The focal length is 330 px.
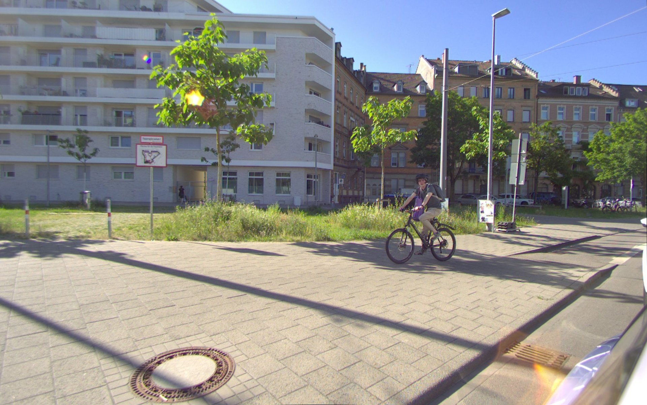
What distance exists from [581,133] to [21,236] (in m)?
65.0

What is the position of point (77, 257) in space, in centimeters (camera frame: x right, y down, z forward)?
(-445, 104, 616)

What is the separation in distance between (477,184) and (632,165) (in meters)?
22.9

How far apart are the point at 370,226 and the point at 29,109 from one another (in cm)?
3873

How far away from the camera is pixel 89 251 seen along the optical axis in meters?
6.66

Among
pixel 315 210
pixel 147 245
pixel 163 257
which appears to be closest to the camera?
pixel 163 257

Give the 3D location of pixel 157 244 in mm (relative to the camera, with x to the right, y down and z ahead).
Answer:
(-3713, 1002, 7674)

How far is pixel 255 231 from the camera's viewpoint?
951 centimetres

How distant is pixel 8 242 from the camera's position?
751 centimetres

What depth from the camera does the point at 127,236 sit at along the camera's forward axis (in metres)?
8.54

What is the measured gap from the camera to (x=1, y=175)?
1337 inches

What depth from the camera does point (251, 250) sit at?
24.1 ft

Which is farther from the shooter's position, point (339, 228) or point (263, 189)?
point (263, 189)

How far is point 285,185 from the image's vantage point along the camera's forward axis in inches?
1588

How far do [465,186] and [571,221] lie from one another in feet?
106

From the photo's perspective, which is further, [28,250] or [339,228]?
[339,228]

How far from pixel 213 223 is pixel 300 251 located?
3.32 metres

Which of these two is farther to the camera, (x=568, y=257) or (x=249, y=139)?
(x=249, y=139)

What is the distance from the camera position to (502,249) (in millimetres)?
9052

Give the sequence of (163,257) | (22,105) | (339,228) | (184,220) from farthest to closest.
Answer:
(22,105)
(339,228)
(184,220)
(163,257)

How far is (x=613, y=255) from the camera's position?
9084 millimetres

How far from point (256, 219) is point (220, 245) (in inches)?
88.9

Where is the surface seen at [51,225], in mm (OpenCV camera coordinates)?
(-8612, 846, 10775)
